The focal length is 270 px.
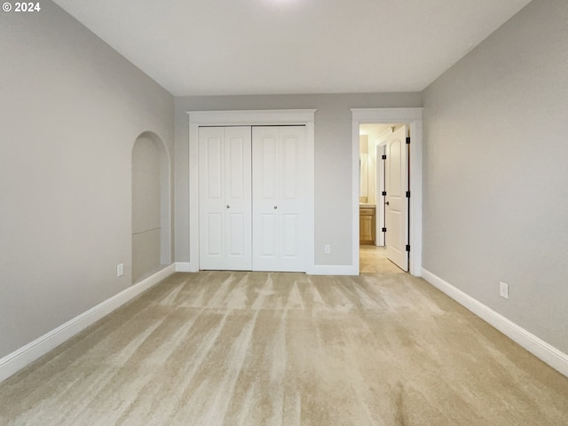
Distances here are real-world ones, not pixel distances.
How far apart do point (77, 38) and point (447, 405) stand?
3.55 meters

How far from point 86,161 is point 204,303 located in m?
1.67

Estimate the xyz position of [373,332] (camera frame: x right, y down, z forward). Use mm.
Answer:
(721, 965, 2146)

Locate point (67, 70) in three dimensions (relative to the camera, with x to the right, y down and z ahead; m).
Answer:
(-1.66, -1.09, 2.03)

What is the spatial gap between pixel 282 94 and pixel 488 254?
3012mm

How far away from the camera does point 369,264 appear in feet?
14.1

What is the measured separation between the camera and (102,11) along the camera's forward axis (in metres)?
2.03

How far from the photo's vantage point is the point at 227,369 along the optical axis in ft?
5.47

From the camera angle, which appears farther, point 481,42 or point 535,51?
point 481,42

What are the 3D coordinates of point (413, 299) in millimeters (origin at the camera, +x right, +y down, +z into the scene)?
(1371, 919, 2818)

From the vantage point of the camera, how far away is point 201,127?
12.4 ft

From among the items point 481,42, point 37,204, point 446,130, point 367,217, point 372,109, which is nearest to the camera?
point 37,204

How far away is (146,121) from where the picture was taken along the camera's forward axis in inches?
123

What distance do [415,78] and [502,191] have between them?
5.86ft

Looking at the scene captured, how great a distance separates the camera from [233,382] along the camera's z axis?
5.08 ft

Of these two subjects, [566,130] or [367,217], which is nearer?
[566,130]

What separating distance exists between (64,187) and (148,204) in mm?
1425

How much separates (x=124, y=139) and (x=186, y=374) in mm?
2311

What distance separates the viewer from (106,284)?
250cm

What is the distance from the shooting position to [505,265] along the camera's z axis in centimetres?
215

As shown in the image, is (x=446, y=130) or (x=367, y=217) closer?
(x=446, y=130)

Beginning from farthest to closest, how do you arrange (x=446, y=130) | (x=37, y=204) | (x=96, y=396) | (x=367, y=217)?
1. (x=367, y=217)
2. (x=446, y=130)
3. (x=37, y=204)
4. (x=96, y=396)

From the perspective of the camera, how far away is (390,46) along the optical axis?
250 cm
